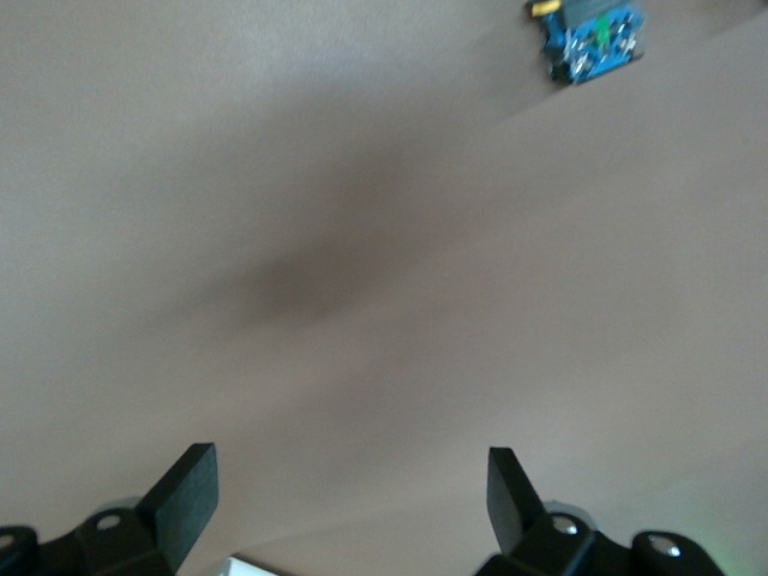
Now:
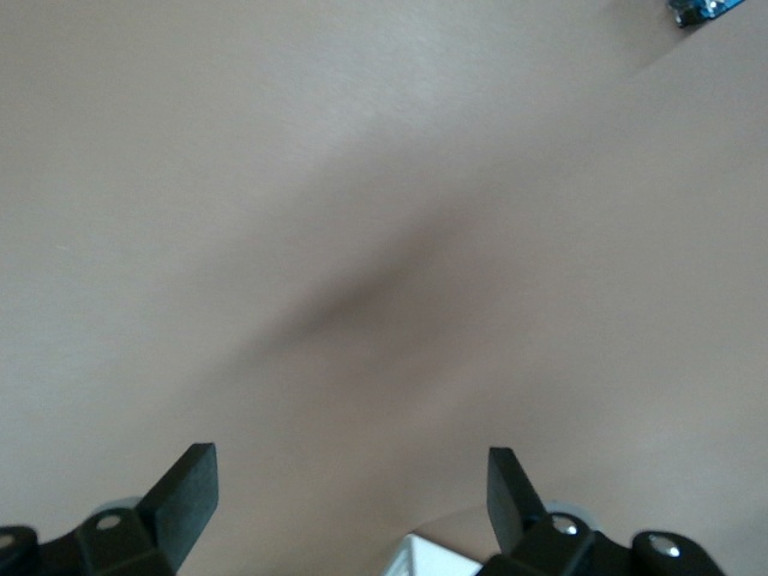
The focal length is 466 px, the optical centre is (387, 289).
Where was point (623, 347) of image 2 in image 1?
[462, 397]
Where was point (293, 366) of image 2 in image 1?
[97, 388]
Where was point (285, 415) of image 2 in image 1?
[88, 437]
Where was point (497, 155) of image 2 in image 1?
[340, 187]
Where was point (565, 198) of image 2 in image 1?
[414, 244]
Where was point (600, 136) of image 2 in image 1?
[457, 183]
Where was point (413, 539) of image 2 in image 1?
[232, 562]
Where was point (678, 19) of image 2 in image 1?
[550, 70]
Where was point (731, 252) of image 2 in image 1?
[576, 317]
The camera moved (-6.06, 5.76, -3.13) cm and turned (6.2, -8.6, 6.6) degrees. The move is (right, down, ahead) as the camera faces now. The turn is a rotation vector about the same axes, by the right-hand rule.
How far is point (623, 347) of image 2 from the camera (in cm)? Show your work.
Match in image 1: (462, 397)
Lens distortion: small
With the camera's turn undone = (462, 397) rotated by (-6.2, 8.6, -6.6) degrees = (556, 443)
Parallax in y = 443 − 347 = 96 px
Pixels from centre = 443 − 289 = 154 px
Depth = (focal length × move down − pixels from centre × move ahead) ÷ parallax = (466 × 5.76 − 154 × (-3.13)) ÷ 96 = (2684.16 − (-482.02)) ÷ 96 = 3166.18 ÷ 96 = 33.0 cm
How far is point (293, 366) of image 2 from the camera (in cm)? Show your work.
Match in image 1: (97, 388)
Lens distortion: small
With the camera's turn undone = (97, 388) rotated by (-6.2, 8.6, -6.6) degrees = (194, 460)
Parallax in x = 194 − 293 = -99 px
Pixels from centre = 194 − 387 = -193 px
Depth = (focal length × move right − pixels from centre × move ahead) ÷ parallax = (466 × (-6.06) − (-193) × (-3.13)) ÷ (-99) = (-2823.96 − 604.09) ÷ (-99) = -3428.05 ÷ (-99) = 34.6 cm
